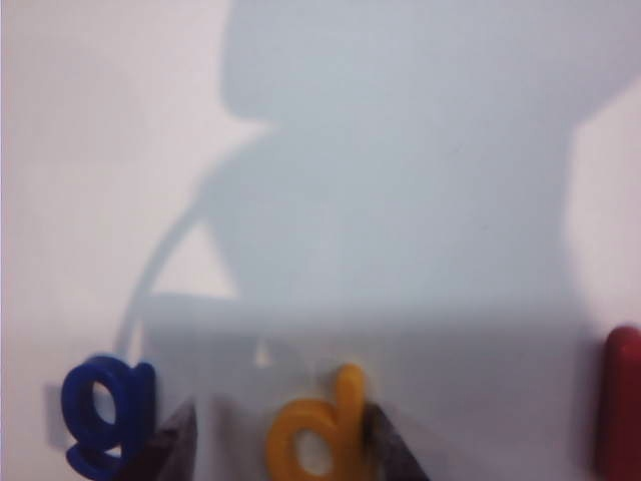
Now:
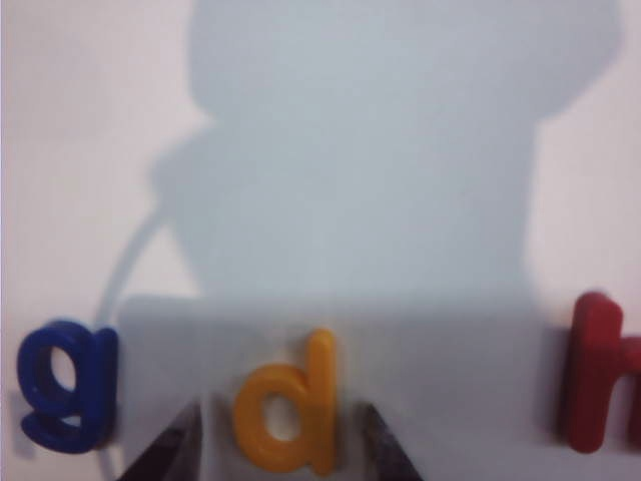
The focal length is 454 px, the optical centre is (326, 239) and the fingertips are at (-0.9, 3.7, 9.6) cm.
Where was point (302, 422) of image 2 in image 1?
[332, 457]
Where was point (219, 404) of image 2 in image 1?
[253, 435]
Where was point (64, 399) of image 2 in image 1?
[104, 431]
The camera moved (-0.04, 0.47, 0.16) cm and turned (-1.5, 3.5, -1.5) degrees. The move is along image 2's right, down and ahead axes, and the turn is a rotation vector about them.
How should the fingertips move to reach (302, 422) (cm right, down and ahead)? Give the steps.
In image 1: (332, 457)
Lens distortion: small
Without the rotation = (332, 457) rotated by (1.5, -3.5, 1.5) degrees = (299, 443)
Shift in y = 443 - 422 = 21 px
Pixels from centre = 443 - 239 = 204 px
Depth = (focal length * move down - pixels from centre * move ahead) / shift = (454 * 0.47 - 204 * 0.16) / 21 = (213.38 - 32.64) / 21 = 180.74 / 21 = 8.6 cm
Right of the camera = (x - centre x) * depth / focal length = (302 - 326) * 8.6 / 454 = -0.5 cm
Down from the camera = (y - centre y) * depth / focal length = (422 - 239) * 8.6 / 454 = 3.5 cm
Offset = (right, down, depth) - fingertips = (-0.5, 3.5, 8.6) - (-0.9, 3.7, 9.6) = (0.4, -0.2, -1.0) cm
Would closing now pinch that exact spot? yes
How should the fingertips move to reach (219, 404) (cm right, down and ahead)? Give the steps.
In image 1: (253, 435)
Lens distortion: small
Without the rotation = (253, 435) rotated by (1.5, -3.5, 1.5) degrees = (220, 421)
Shift in y = 421 - 404 = 17 px
Pixels from centre = 421 - 239 = 182 px
Depth = (focal length * move down - pixels from centre * move ahead) / shift = (454 * 0.47 - 182 * 0.16) / 17 = (213.38 - 29.12) / 17 = 184.26 / 17 = 10.8 cm
Right of the camera = (x - centre x) * depth / focal length = (219 - 326) * 10.8 / 454 = -2.5 cm
Down from the camera = (y - centre y) * depth / focal length = (404 - 239) * 10.8 / 454 = 3.9 cm
Offset = (right, down, depth) - fingertips = (-2.5, 3.9, 10.8) - (-0.9, 3.7, 9.6) = (-1.6, 0.2, 1.2) cm
Would closing now pinch that exact spot? maybe
